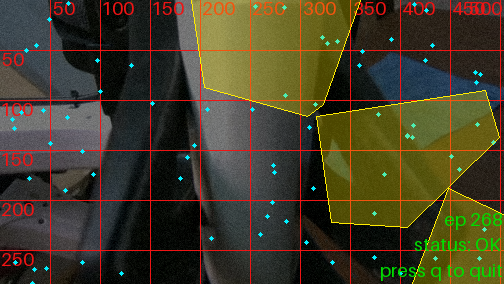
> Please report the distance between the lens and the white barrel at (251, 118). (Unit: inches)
2.0 in.
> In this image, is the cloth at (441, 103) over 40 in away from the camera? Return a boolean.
False
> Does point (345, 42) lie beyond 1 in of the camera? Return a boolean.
True
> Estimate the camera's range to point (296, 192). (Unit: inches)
2.5 in.
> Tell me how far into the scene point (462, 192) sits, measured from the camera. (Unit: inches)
14.3 in.
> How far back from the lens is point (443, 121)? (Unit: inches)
17.7 in.
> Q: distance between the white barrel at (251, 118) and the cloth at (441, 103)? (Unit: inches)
21.9 in.
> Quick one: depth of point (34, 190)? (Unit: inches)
10.8 in.
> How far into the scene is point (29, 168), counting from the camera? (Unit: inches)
9.1 in.
